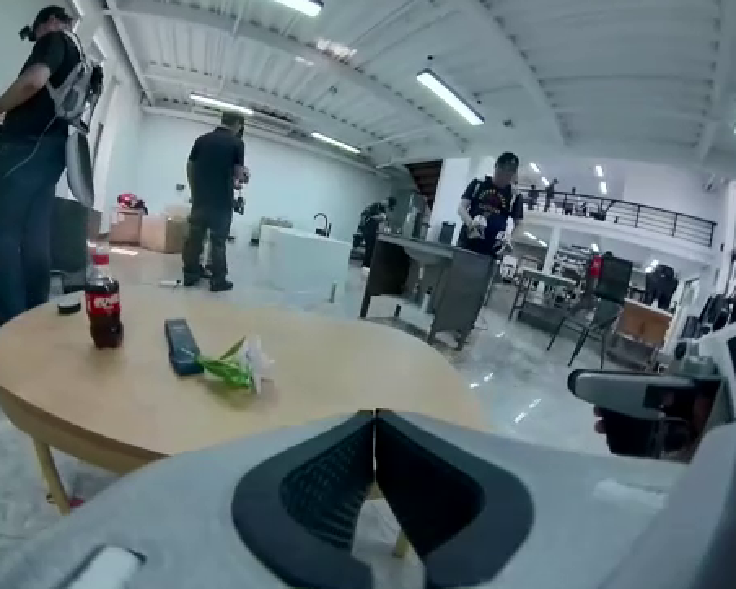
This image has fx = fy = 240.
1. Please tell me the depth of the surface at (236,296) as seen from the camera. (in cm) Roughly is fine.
199
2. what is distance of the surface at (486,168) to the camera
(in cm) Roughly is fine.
395
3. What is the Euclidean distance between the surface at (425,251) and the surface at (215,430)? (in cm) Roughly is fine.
151
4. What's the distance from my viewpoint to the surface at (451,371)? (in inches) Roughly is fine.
21
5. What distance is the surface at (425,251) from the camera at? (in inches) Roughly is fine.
62
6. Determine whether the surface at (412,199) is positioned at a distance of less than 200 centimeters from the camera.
no
